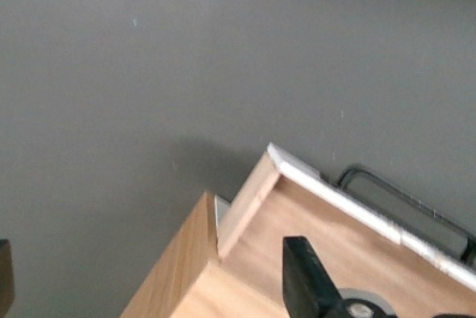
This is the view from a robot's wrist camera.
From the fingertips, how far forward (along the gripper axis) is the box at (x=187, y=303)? 10.7 inches
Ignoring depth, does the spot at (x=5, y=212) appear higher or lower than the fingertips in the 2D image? higher
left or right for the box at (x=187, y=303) right
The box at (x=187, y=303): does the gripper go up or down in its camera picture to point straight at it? down
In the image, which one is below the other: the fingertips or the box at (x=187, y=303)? the box at (x=187, y=303)
